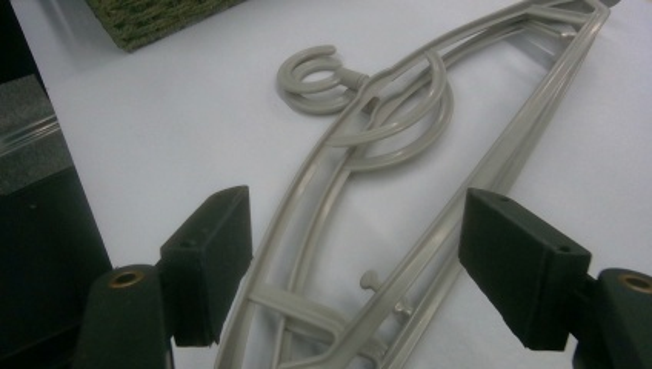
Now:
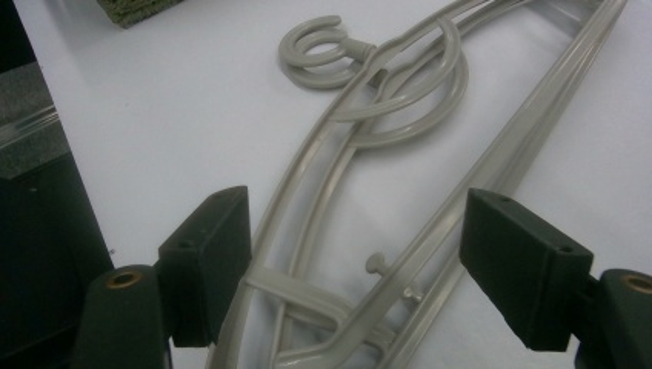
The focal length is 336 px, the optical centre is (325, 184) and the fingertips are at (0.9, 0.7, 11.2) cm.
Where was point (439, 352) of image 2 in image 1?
[428, 363]
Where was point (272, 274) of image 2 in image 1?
[273, 290]
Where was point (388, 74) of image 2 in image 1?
[380, 102]
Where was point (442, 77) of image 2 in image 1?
[430, 105]
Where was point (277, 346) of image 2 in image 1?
[278, 358]
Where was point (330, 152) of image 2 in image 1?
[326, 175]
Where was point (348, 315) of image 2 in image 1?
[344, 329]
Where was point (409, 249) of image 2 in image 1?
[402, 265]
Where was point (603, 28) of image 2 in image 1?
[575, 61]
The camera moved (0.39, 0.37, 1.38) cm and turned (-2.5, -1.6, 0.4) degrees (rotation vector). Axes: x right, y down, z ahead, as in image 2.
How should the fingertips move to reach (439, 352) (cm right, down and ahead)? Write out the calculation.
In image 1: (428, 363)
Lens distortion: small
Corrected for the turn = (428, 363) rotated by (2.5, 1.6, -0.4) degrees = (437, 345)
Parallax in y = 345 - 352 = -7 px, too small to triangulate
Estimated depth ≈ 15.5 cm
Right of the camera ≈ 5.3 cm
Down from the camera ≈ 7.9 cm
From the fingertips = (right, down, depth) - fingertips = (5.3, 7.9, 15.5) - (0.9, 0.7, 11.2) = (4.4, 7.2, 4.3) cm
Between the fingers? no
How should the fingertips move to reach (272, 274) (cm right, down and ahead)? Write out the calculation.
In image 1: (273, 290)
Lens distortion: small
Corrected for the turn = (273, 290) rotated by (2.5, 1.6, -0.4) degrees = (284, 274)
Parallax in x = 284 - 272 = 12 px
Pixels from centre = 284 - 325 = -41 px
Depth = (focal length × move right - pixels from centre × move ahead) / parallax = (336 × 0.39 - (-41) × 1.38) / 12 = (131.04 - (-56.58)) / 12 = 187.62 / 12 = 15.6 cm
Right of the camera = (x - centre x) × depth / focal length = (272 - 325) × 15.6 / 336 = -2.5 cm
Down from the camera = (y - centre y) × depth / focal length = (274 - 184) × 15.6 / 336 = 4.2 cm
From the fingertips = (right, down, depth) - fingertips = (-2.5, 4.2, 15.6) - (0.9, 0.7, 11.2) = (-3.4, 3.5, 4.4) cm
Between the fingers? no
